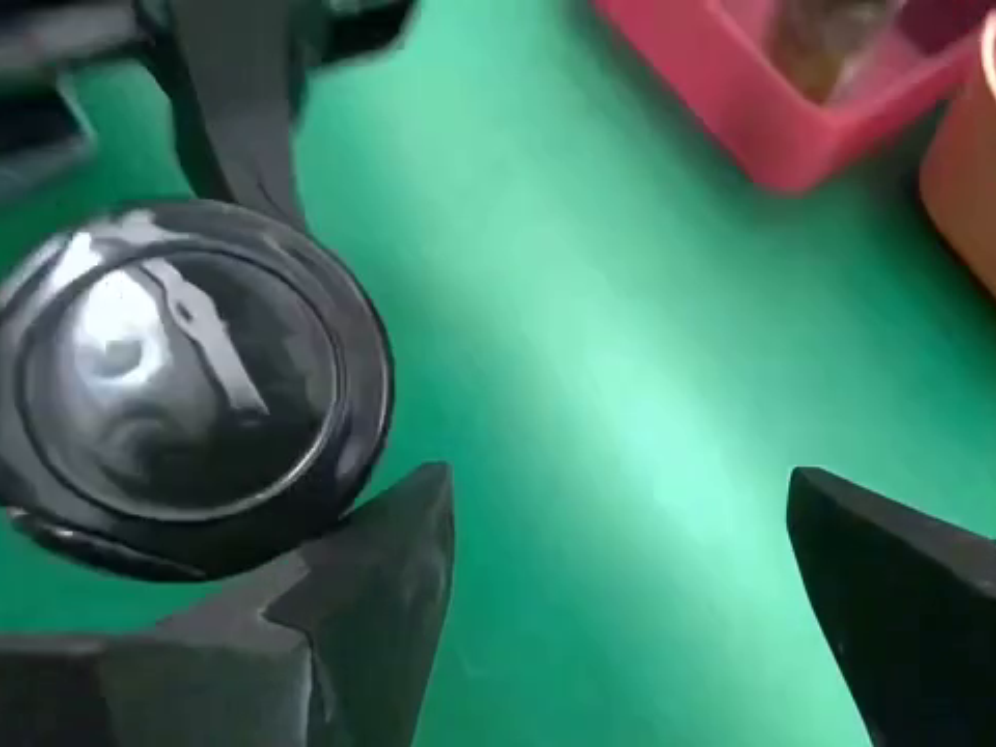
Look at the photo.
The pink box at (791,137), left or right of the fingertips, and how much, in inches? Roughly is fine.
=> 3 in right
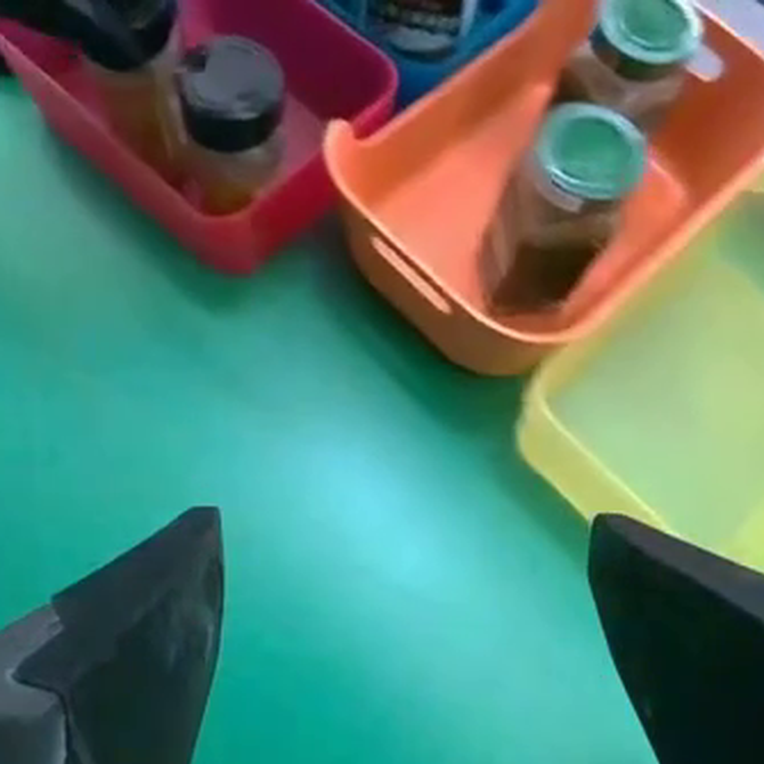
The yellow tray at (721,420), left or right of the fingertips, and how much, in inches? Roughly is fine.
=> 7 in right
